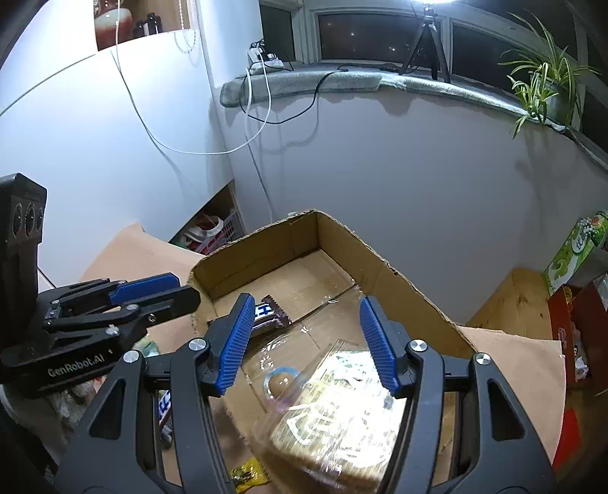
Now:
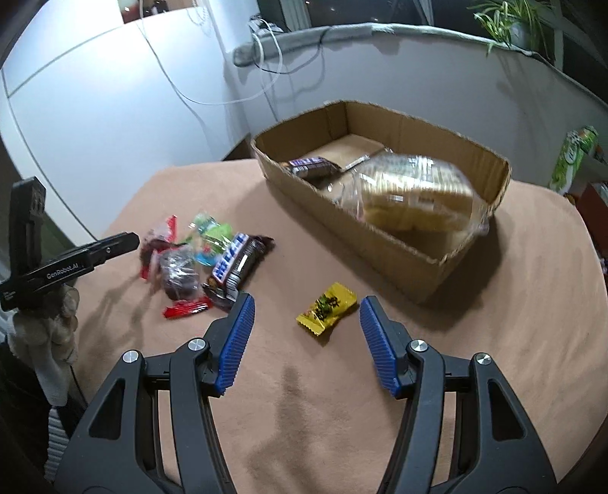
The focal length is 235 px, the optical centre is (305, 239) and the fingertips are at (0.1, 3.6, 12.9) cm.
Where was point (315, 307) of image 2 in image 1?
[233, 475]
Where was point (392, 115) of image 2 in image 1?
[370, 256]
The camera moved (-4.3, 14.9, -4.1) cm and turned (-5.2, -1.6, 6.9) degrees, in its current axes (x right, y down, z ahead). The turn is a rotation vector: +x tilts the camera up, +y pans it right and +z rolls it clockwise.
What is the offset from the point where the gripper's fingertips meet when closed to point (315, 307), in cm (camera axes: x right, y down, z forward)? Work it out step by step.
Same point in image 1: (233, 475)
Lens distortion: too large to triangulate
Estimated depth ≈ 17.5 cm
Right of the camera = (x − centre x) × depth / focal length = (315 − 305) × 17.5 / 235 = 0.7 cm
Down from the camera = (y − centre y) × depth / focal length = (307 − 239) × 17.5 / 235 = 5.1 cm
From the fingertips = (right, down, depth) − fingertips = (0.7, 5.1, 17.5) − (0.1, 3.6, 12.9) = (0.6, 1.5, 4.6) cm
Between the fingers? no
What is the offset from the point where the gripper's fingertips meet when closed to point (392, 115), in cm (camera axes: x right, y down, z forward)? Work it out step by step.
Same point in image 1: (370, 256)
Lens distortion: too large to triangulate
Estimated depth ≈ 25.8 cm
Right of the camera ≈ 11.2 cm
Down from the camera ≈ -16.1 cm
From the fingertips = (right, down, depth) − fingertips = (11.2, -16.1, 25.8) − (0.1, 3.6, 12.9) = (11.1, -19.7, 12.9) cm
Between the fingers? no
